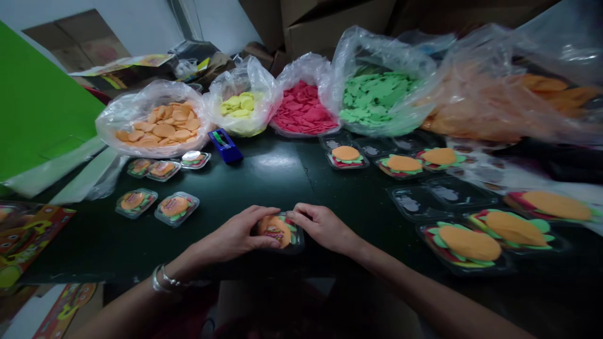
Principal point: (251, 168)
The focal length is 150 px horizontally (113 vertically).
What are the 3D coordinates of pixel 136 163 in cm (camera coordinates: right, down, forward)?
(-35.9, -2.2, 45.9)

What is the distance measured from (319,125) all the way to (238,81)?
16.71 inches

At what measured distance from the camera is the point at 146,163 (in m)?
0.463

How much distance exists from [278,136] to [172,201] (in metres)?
0.415

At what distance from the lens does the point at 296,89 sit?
0.595 meters

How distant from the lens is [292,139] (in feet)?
1.610

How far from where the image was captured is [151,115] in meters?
0.615

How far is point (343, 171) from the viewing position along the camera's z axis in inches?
14.49

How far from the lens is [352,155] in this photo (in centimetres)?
36.6

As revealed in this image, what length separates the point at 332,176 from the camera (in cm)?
36.8

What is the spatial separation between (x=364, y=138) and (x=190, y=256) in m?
0.537

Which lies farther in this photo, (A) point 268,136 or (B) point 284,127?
(A) point 268,136

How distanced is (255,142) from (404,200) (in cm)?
44.0

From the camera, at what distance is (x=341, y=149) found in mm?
382

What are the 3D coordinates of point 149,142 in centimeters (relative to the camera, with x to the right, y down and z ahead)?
(-37.9, -13.2, 55.0)

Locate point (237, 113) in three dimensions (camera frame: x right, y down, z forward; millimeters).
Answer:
(-52, -293, 581)

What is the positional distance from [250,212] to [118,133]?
2.009ft

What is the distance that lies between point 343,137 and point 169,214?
0.531 m

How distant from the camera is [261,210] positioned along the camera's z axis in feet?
0.836
